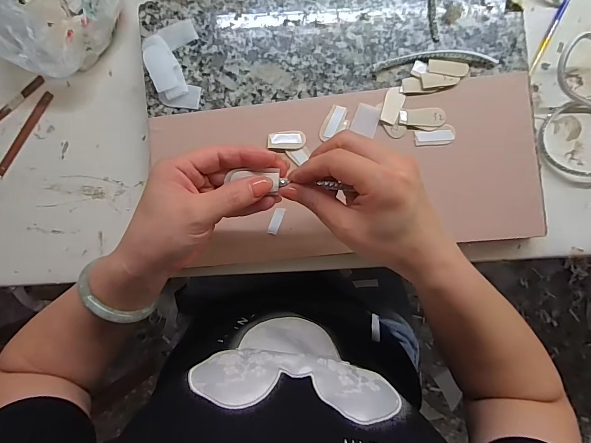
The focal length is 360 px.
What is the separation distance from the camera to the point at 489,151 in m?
0.353

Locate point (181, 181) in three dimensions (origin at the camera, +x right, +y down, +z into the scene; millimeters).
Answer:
(-83, -29, 254)

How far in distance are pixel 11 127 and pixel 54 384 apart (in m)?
0.287

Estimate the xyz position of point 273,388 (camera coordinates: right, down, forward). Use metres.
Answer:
(-0.017, 0.123, 0.261)

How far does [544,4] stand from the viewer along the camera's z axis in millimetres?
378

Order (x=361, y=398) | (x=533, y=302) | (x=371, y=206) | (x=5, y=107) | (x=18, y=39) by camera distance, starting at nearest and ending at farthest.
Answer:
(x=371, y=206)
(x=361, y=398)
(x=18, y=39)
(x=5, y=107)
(x=533, y=302)

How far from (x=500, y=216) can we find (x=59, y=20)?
0.502m

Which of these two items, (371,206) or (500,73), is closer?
(371,206)

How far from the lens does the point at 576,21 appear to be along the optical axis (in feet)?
1.242

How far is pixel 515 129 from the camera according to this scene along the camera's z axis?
35.1cm

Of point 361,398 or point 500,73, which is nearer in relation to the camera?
point 361,398

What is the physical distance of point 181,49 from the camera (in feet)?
1.179

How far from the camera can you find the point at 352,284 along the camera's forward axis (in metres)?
0.474

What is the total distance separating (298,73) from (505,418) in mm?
364

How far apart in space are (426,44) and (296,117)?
145 millimetres

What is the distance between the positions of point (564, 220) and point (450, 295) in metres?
0.195

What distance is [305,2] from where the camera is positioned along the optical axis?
0.359 meters

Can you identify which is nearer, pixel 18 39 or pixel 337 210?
pixel 337 210

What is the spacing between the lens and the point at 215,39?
360 millimetres

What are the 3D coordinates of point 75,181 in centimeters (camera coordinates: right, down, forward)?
(-25.0, -4.6, 38.9)

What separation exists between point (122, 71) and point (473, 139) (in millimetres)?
377

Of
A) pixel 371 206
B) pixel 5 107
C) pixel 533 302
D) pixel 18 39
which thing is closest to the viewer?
pixel 371 206

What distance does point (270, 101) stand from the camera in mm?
359
